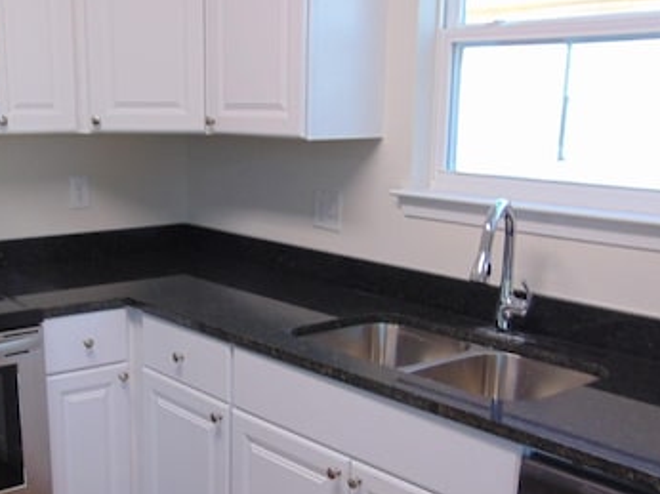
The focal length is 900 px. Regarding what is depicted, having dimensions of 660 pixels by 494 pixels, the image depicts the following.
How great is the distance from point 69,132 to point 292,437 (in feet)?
4.11

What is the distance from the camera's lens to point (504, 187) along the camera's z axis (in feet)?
8.02

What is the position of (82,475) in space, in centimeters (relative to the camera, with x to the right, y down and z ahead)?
(-73, 68, 259)

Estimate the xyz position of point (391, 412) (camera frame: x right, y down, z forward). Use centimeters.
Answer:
(13, 35, 188)

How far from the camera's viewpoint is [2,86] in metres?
2.55

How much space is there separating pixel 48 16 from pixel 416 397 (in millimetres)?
1606

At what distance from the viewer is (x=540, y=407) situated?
5.65ft

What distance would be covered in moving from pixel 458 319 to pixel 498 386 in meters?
0.25

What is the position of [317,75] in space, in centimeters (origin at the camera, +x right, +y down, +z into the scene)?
(-4, -45, 245)

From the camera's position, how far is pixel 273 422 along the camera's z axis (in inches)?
85.7

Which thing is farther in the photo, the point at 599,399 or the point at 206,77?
the point at 206,77

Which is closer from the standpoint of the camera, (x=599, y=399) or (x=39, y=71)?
(x=599, y=399)

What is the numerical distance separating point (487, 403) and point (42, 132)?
1618mm

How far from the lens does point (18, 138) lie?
2.95 m

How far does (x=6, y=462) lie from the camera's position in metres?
2.39

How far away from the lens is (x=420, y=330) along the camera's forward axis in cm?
241

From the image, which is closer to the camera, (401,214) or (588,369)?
(588,369)

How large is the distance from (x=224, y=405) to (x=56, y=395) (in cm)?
54

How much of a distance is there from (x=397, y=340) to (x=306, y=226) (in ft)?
2.07

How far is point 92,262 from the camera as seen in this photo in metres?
3.12

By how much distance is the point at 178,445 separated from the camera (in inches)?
99.2
